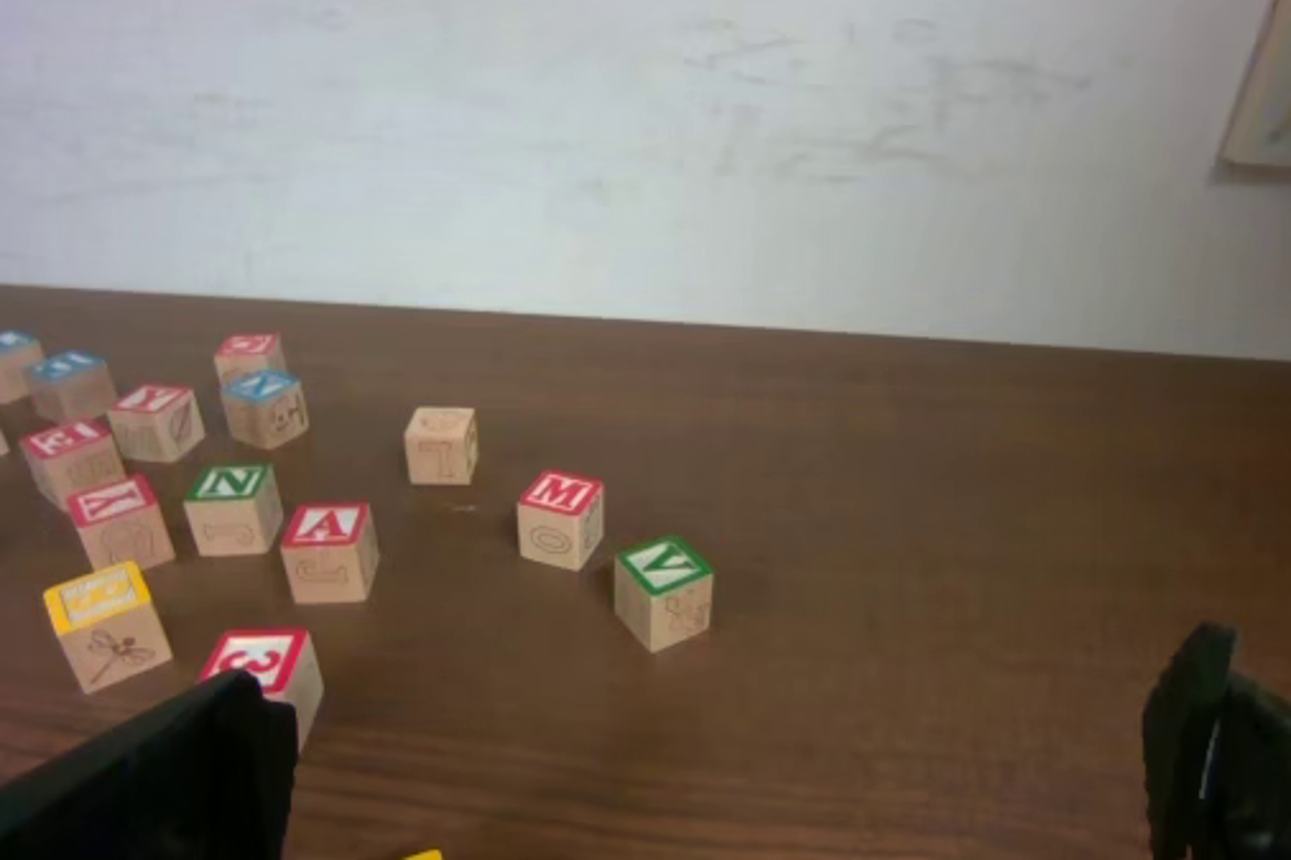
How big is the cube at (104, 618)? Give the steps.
Physical size ≈ 4.2 cm
Edges: (87, 576), (128, 678)
Apparent size = √((128 − 87)² + (678 − 576)²) = 110 px
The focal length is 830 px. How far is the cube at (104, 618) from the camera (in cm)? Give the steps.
Distance from the camera = focal length × physical size / apparent size = 830 × 4.2 / 110 = 31.7 cm
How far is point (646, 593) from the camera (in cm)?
32.5
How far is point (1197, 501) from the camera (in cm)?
45.5
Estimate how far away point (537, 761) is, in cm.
28.9
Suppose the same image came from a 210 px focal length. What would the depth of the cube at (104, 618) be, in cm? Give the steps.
Distance from the camera = focal length × physical size / apparent size = 210 × 4.2 / 110 = 8.0 cm
